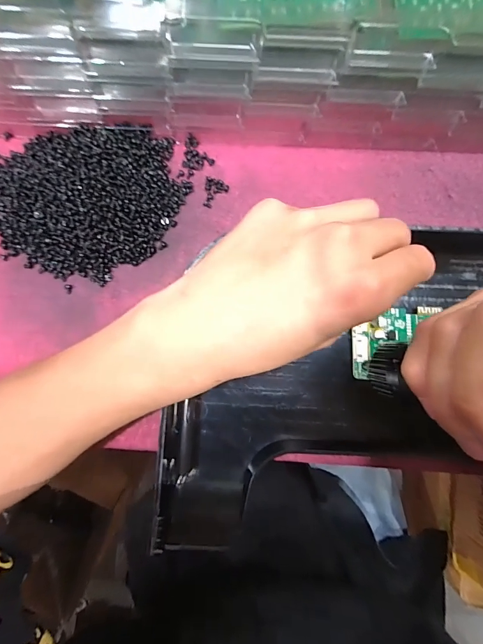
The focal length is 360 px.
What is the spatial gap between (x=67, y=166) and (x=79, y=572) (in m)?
0.855

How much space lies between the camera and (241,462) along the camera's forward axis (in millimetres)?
246

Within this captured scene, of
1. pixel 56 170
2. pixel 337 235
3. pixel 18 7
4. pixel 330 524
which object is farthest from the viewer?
pixel 330 524

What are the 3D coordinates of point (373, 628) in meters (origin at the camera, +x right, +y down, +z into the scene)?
(0.092, 0.214, 0.292)

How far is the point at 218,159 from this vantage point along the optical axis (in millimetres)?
260

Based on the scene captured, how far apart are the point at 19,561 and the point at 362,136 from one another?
36.5 centimetres

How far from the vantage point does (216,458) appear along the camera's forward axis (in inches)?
9.60

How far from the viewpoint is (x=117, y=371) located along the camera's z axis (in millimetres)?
174

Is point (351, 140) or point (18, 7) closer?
point (18, 7)

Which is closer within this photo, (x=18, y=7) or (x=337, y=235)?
(x=337, y=235)

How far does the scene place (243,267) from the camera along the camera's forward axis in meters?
0.162

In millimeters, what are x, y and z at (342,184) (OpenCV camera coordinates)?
(75, -104, 267)

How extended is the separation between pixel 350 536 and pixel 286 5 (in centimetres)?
45.2

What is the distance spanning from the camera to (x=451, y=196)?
0.275 metres

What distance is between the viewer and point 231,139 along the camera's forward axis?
26.2 cm

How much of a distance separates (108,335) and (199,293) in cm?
5.4

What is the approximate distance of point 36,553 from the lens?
743mm

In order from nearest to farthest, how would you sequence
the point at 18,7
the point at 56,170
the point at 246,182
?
the point at 18,7, the point at 56,170, the point at 246,182

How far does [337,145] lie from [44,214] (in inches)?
8.63

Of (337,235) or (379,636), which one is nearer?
(337,235)

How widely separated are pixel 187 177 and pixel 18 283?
0.461 ft

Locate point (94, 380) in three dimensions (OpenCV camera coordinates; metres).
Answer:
(-0.072, 0.027, 0.177)

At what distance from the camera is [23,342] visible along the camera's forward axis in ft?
0.810
